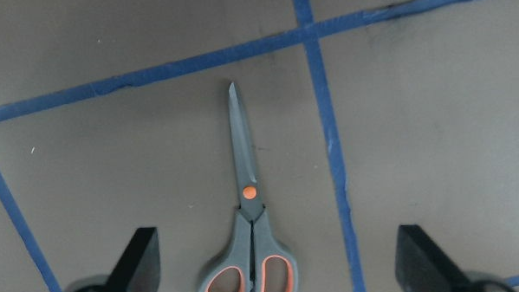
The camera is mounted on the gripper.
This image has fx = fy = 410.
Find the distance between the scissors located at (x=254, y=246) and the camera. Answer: Approx. 305 millimeters.
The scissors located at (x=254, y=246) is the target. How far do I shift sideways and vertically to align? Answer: Left: 10 millimeters and down: 73 millimeters.
